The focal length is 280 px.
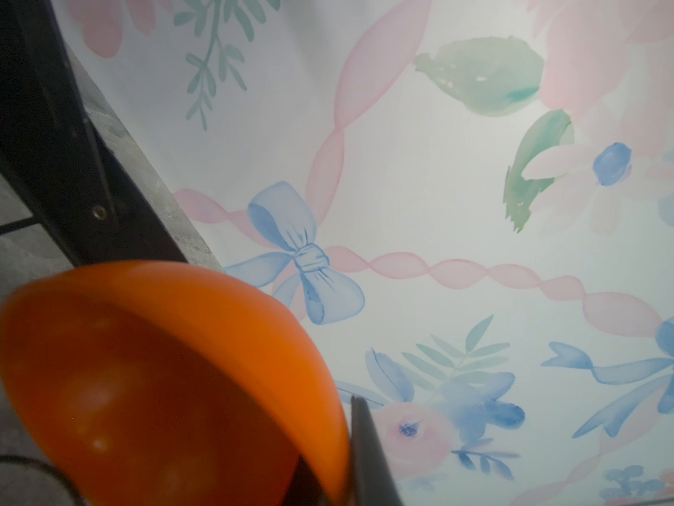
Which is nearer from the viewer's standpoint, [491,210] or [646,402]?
[491,210]

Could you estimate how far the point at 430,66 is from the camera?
7.78 inches

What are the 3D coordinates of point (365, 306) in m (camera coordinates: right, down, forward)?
(0.028, 0.050, 0.283)

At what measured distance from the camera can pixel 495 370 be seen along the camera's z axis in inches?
12.21

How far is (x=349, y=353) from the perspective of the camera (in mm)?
308

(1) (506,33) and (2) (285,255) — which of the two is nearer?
(1) (506,33)

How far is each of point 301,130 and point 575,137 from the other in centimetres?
20.9

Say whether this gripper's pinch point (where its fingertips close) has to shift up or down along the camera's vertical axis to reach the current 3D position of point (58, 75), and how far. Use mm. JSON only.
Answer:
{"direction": "up", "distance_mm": 104}

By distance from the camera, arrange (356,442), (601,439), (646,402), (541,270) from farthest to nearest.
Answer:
(601,439) → (646,402) → (541,270) → (356,442)

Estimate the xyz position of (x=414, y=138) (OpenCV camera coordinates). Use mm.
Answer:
(60, -83, 217)

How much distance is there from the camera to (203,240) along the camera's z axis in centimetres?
25.0

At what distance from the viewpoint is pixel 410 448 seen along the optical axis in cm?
37.1

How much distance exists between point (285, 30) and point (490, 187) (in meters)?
0.188

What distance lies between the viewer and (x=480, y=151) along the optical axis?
0.718ft

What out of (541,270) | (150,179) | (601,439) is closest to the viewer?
(150,179)

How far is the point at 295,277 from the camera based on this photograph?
10.67 inches

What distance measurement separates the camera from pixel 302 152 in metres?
0.225

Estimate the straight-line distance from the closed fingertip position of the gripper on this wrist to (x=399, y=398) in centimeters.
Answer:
27.3

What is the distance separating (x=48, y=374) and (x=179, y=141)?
18.0 centimetres

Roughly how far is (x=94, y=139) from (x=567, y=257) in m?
0.333

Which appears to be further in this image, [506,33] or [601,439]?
[601,439]

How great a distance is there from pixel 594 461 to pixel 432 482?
0.209 metres

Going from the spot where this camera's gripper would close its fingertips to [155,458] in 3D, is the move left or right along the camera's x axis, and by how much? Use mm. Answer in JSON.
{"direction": "left", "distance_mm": 68}

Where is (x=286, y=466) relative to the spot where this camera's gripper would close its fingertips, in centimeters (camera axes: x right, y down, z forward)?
(-1.8, 1.9, 0.4)

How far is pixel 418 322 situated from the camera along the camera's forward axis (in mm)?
289

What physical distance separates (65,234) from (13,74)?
5.3 cm

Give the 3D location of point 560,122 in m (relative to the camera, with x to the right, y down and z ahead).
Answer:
(0.167, -0.091, 0.208)
